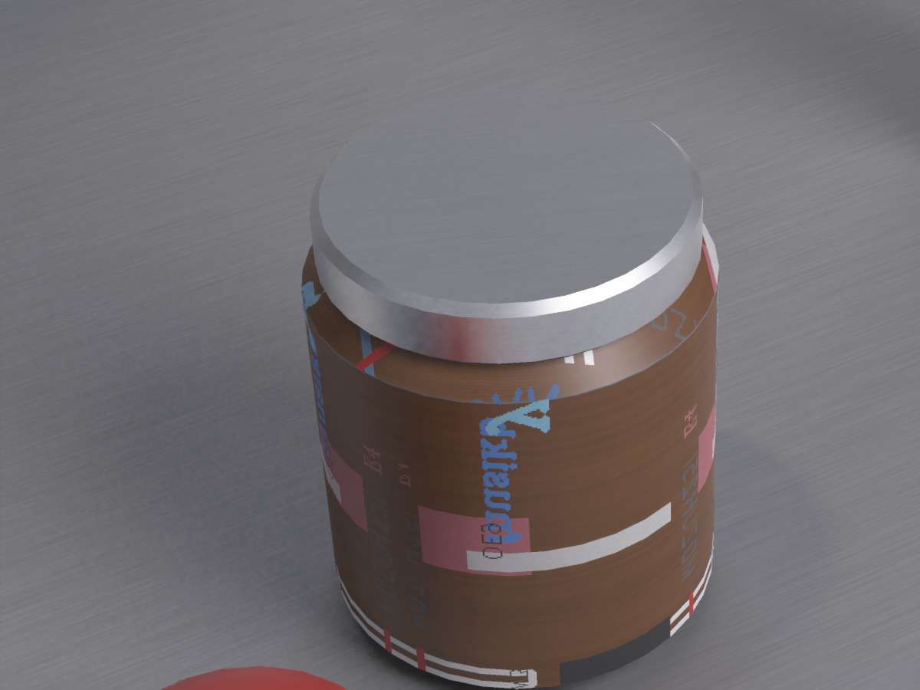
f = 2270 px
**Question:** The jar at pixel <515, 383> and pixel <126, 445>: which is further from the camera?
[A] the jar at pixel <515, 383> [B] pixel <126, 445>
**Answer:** [B]

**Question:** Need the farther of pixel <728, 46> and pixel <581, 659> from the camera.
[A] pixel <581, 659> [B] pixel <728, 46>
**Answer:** [B]

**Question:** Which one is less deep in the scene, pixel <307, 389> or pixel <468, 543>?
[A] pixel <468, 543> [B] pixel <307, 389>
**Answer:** [A]

